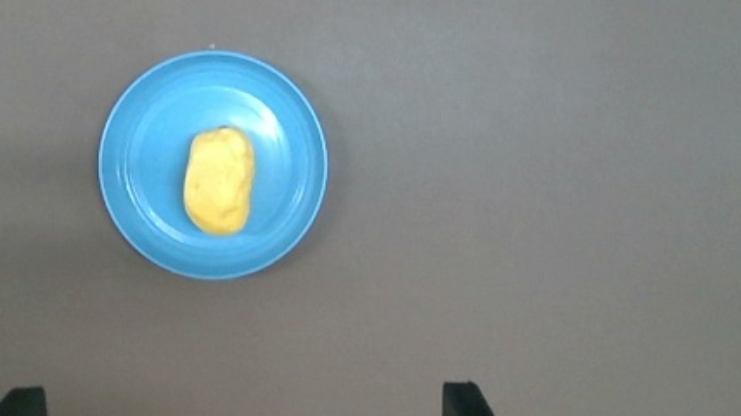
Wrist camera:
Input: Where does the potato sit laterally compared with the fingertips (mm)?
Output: left 42 millimeters
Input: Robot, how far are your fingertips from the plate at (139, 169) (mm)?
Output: 445 millimeters
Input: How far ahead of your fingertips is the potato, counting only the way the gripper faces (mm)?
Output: 383 millimeters
